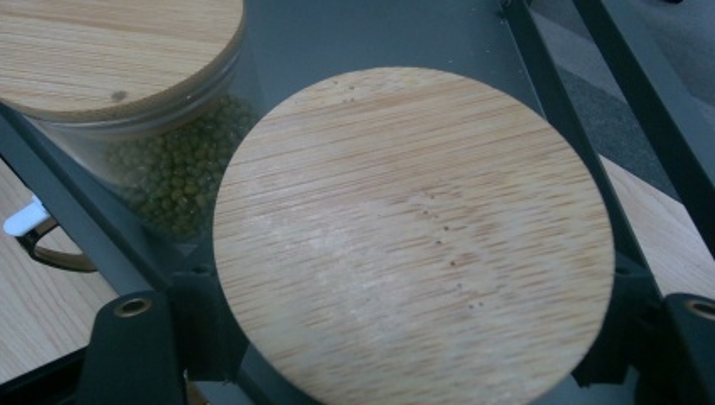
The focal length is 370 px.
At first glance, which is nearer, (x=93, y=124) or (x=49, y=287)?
(x=93, y=124)

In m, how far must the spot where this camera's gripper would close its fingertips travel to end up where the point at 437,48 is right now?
0.145

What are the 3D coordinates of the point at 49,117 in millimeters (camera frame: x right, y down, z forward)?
(-72, -20, 86)

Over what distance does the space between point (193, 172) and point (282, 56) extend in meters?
0.118

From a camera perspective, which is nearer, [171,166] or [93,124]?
[93,124]

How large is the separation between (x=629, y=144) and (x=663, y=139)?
1.286m

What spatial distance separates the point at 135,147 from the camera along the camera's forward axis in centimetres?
9.9

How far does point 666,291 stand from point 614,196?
185mm

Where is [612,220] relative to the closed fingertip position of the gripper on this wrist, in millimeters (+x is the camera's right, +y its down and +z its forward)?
(101, 1, 43)

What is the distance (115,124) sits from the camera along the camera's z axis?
0.089 m

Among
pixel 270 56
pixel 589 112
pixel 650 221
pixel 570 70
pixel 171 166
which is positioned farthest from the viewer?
pixel 570 70

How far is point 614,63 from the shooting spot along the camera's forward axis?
147 millimetres

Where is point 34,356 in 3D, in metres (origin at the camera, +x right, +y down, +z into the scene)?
(-0.210, 0.100, 0.237)

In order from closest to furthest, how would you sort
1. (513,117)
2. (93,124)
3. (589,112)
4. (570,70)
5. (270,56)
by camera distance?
(513,117)
(93,124)
(270,56)
(589,112)
(570,70)

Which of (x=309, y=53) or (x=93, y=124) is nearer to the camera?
(x=93, y=124)

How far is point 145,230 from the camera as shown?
0.510 ft

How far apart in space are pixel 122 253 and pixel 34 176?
0.055 m

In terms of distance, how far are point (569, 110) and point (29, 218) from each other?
267 mm

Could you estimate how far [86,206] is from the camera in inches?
5.73

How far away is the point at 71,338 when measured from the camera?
0.243 metres

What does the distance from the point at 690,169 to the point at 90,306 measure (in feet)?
1.098

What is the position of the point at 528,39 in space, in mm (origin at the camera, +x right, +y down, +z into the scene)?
(98, -93, 208)

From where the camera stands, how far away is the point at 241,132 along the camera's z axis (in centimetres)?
11.9

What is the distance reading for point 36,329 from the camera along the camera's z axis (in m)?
0.245

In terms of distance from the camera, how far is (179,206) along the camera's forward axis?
0.127 m

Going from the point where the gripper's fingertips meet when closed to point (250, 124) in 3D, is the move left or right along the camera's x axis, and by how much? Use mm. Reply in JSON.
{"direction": "left", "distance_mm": 44}

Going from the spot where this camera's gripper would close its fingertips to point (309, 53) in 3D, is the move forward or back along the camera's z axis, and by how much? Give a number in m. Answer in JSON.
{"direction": "forward", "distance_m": 0.096}
